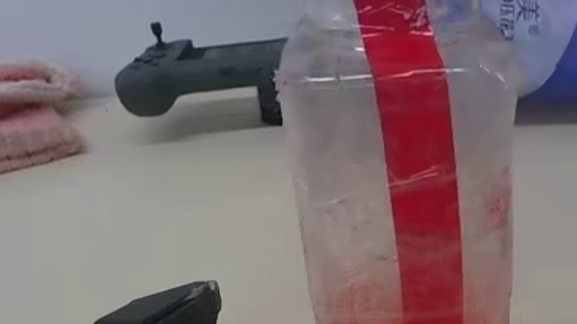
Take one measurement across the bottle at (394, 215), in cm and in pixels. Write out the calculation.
True span ≈ 3.9 cm
Endpoints: (300, 215), (510, 215)
Span in the image = 510 − 300 = 210 px
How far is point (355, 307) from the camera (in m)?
0.121
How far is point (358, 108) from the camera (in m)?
0.103
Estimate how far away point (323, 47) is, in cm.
10.4
